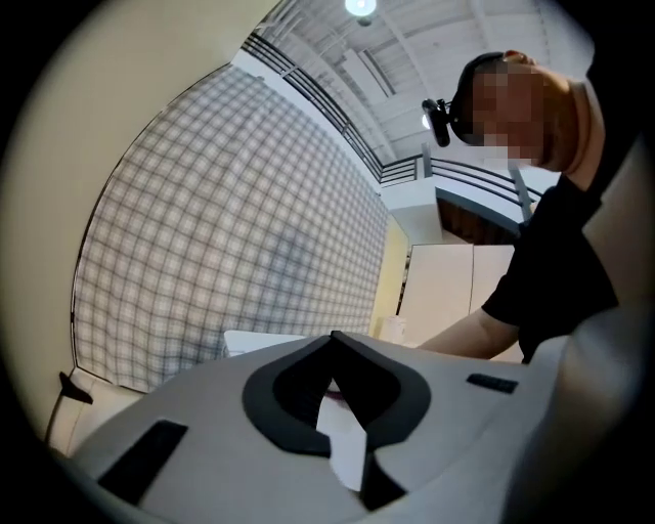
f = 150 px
i need the depth for pixel x=417, y=236
Answer:
Maybe 122.3in.
does pixel x=308, y=228 exceed 20in in distance from the camera
Answer:
yes
For the log: distance between pixel x=265, y=125 and pixel x=314, y=214?
Answer:
approx 23.1in
